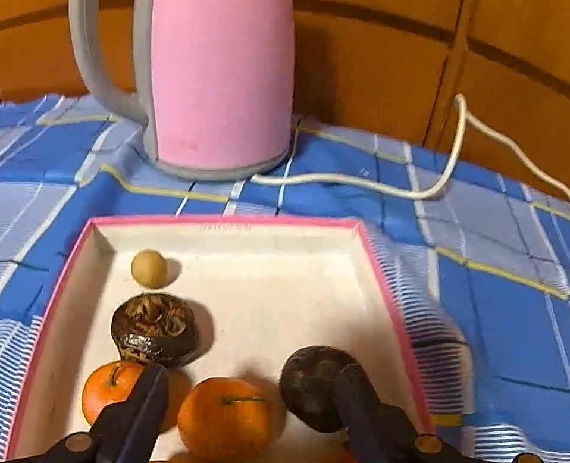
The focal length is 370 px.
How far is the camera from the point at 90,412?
0.410 ft

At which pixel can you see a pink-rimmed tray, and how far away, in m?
(373,274), 0.217 m

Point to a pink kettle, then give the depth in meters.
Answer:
[218,44], 0.248 meters

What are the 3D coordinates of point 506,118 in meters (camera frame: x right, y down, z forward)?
(0.302, -0.161, 0.416)

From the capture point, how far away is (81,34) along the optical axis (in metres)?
0.21

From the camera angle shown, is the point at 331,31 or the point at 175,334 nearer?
the point at 175,334

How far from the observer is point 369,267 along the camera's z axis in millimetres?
223

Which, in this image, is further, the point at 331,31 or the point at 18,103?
the point at 18,103

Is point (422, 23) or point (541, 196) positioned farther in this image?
point (541, 196)

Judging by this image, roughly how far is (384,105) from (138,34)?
316 mm

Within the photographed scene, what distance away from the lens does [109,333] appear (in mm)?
188

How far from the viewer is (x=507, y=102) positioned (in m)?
0.40

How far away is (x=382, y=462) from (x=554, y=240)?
0.41 m

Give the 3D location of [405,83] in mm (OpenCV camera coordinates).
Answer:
(156, -191, 425)

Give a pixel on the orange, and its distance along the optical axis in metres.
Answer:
[224, 419], 0.130 metres

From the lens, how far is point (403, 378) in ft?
0.55

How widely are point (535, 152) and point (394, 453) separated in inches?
20.47

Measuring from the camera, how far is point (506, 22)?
0.34m

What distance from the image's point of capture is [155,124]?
293mm

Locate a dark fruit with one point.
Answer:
(314,390)

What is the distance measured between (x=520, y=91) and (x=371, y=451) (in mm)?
495
